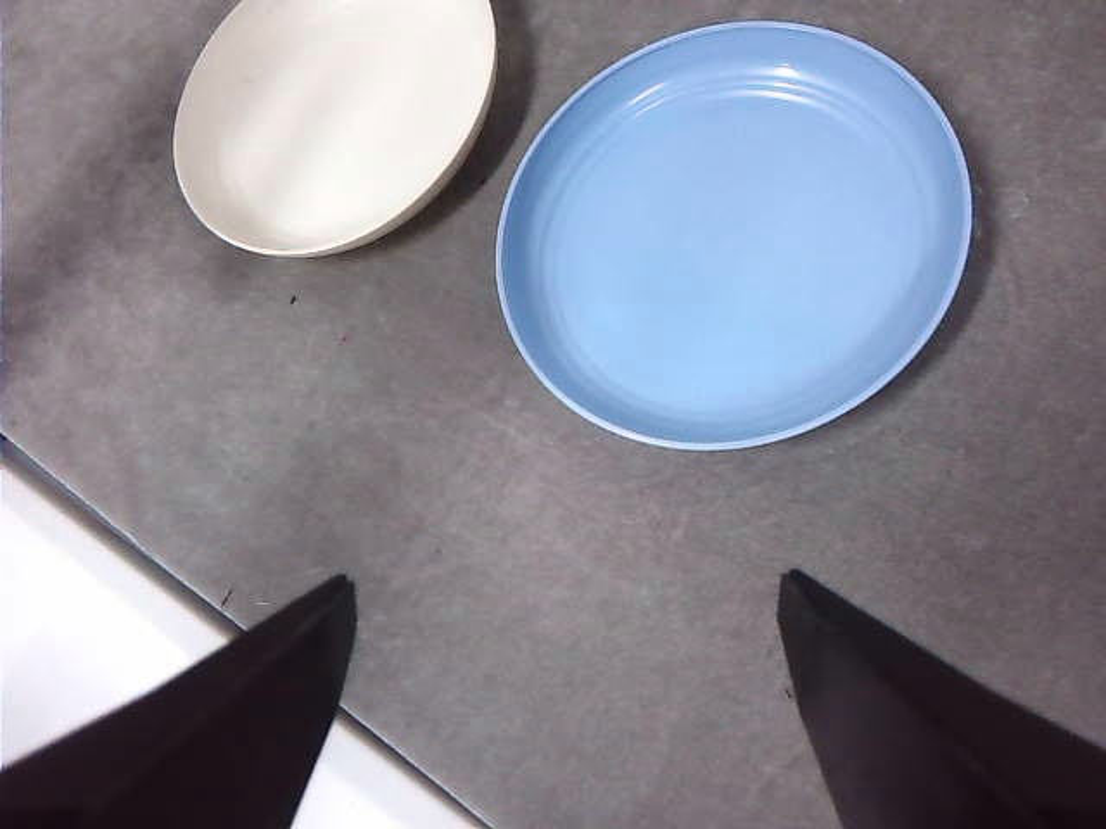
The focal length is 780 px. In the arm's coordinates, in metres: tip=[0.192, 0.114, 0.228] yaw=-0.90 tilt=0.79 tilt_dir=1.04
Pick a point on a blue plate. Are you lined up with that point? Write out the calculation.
Blue plate: pixel (735, 223)
Spot straight below the gripper: (747, 663)
Offset right in the image ≈ 0.011 m
Offset up in the image ≈ 0.188 m
Image right, in the arm's axes = (cos(yaw), sin(yaw)) = (cos(-0.90), sin(-0.90)) = (0.622, -0.783)
Image up, in the arm's axes = (-sin(yaw), cos(yaw)) = (0.783, 0.622)
Move = offset right × image right + offset up × image up = 0.011 × (0.622, -0.783) + 0.188 × (0.783, 0.622) = (0.154, 0.108) m
New position = tip + move = (0.192, 0.114) + (0.154, 0.108) = (0.346, 0.222) m
Length of the move = √(0.154² + 0.108²) = 0.188 m
Lined up (within 0.02 m)? 0.188 ≥ 0.02, so no
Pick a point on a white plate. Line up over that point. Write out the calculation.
White plate: pixel (329, 113)
Spot straight below the gripper: (747, 663)
Offset right in the image ≈ -0.206 m
Offset up in the image ≈ 0.297 m
Image right, in the arm's axes = (cos(yaw), sin(yaw)) = (cos(-0.90), sin(-0.90)) = (0.622, -0.783)
Image up, in the arm's axes = (-sin(yaw), cos(yaw)) = (0.783, 0.622)
Move = offset right × image right + offset up × image up = -0.206 × (0.622, -0.783) + 0.297 × (0.783, 0.622) = (0.104, 0.346) m
New position = tip + move = (0.192, 0.114) + (0.104, 0.346) = (0.296, 0.460) m
Length of the move = √(0.104² + 0.346²) = 0.361 m
Lined up already (within 0.02 m)? 0.361 ≥ 0.02, so no
